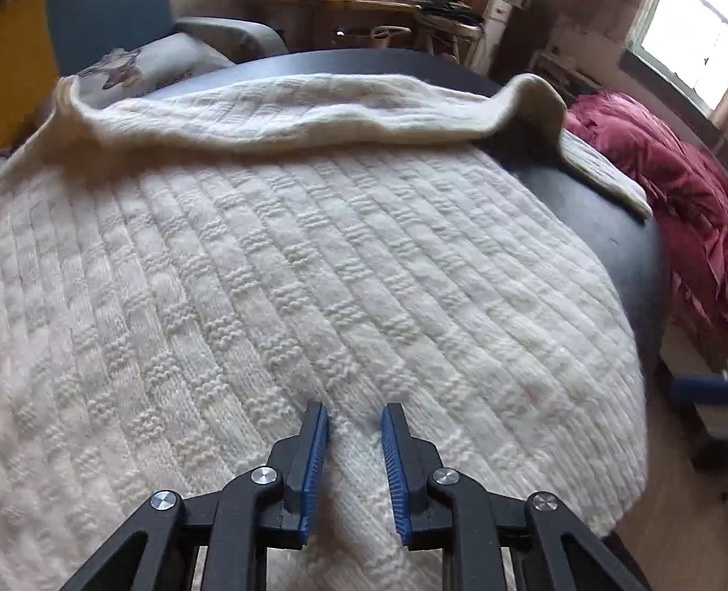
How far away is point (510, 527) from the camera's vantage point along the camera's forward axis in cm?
5.8

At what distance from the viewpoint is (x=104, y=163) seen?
0.589ft

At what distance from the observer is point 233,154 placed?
19.3 centimetres

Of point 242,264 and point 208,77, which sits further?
point 208,77

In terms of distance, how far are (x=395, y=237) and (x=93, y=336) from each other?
0.157 metres

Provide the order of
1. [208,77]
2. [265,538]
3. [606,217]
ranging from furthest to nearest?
[208,77] → [606,217] → [265,538]

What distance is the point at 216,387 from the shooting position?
0.114 metres

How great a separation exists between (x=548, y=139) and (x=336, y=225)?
0.851ft

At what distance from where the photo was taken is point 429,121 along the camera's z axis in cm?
22.5

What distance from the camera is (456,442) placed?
0.370 ft

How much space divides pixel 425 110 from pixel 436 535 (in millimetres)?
273

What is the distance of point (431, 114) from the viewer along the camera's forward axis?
0.232 metres

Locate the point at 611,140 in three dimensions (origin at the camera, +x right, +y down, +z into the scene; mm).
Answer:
(579, -381, 553)

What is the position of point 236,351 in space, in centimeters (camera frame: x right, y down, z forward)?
(-5.1, 2.2, 12.3)

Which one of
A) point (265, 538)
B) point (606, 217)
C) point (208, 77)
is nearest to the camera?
point (265, 538)

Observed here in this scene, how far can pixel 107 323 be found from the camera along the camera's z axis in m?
0.120

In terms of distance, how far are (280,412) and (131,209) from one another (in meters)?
0.158

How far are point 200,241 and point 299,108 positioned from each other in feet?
0.429

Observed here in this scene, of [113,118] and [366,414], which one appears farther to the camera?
[113,118]

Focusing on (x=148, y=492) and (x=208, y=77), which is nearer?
(x=148, y=492)

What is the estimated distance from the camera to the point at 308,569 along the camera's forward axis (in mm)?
80

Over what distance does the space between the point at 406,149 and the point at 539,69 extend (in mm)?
2463

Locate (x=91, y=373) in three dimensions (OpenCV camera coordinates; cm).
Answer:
(-11.9, 3.1, 10.6)
